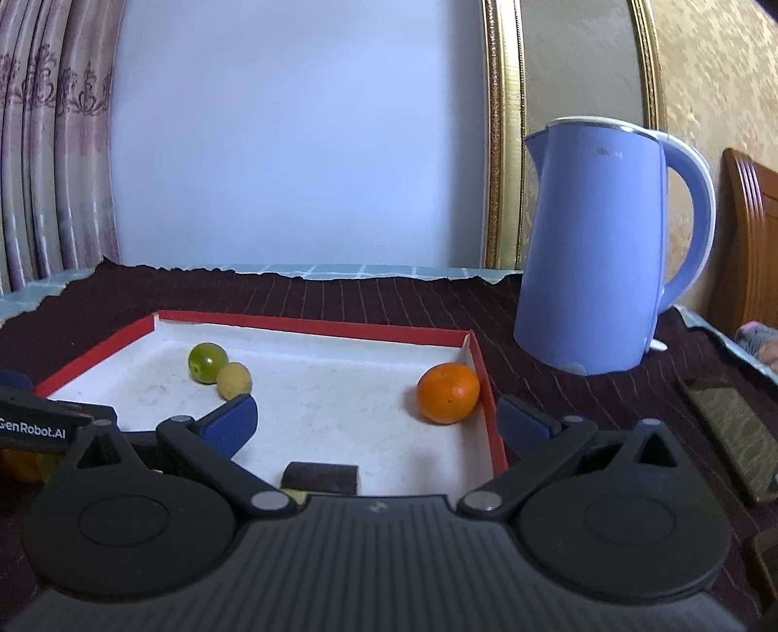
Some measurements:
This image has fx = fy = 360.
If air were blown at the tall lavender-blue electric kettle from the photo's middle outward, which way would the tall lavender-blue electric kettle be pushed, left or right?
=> Right.
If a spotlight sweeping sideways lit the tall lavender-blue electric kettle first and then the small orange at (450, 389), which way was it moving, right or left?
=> Left.
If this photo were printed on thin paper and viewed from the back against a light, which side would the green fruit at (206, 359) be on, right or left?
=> Right.
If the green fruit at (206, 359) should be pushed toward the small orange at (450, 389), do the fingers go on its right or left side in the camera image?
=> Left.
